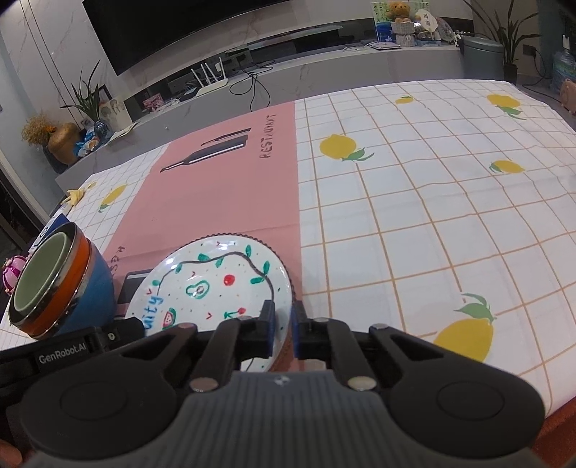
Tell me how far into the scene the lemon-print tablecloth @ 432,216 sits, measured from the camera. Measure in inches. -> 8.2 inches
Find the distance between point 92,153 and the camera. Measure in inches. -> 59.0 inches
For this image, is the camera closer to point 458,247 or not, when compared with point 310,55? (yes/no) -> yes
